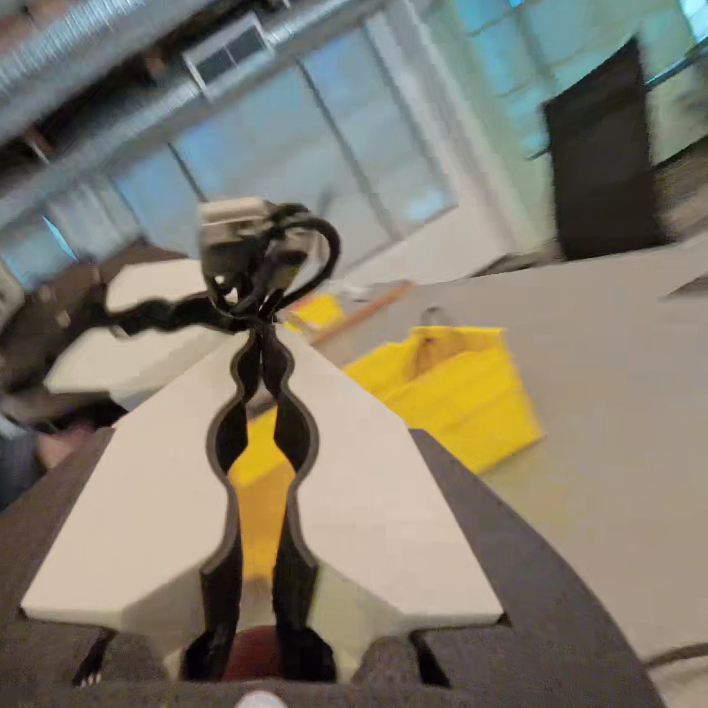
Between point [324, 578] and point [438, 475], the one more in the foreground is point [324, 578].
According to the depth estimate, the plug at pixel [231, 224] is 109 mm from the camera.
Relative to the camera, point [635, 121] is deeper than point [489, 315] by 189 mm.
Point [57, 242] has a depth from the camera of 4490 mm.
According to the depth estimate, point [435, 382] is 429 mm from the camera.
